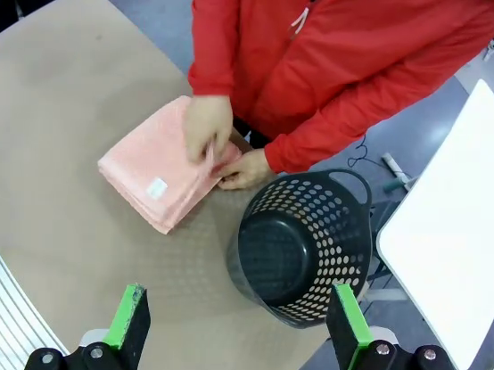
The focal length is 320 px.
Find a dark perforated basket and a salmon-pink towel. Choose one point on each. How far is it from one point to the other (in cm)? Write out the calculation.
Dark perforated basket: at (303, 249), depth ~ 70.5 cm
Salmon-pink towel: at (160, 175), depth ~ 61.2 cm
Offset across the image ~ 33.9 cm
Depth offset = 70.5 - 61.2 = 9.3 cm
Straight-line distance = sqrt(offset across the image**2 + depth offset**2) = sqrt(33.9**2 + 9.3**2) = 35.2 cm
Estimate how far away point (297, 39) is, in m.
0.48
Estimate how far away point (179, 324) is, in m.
0.62
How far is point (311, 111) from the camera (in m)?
0.63
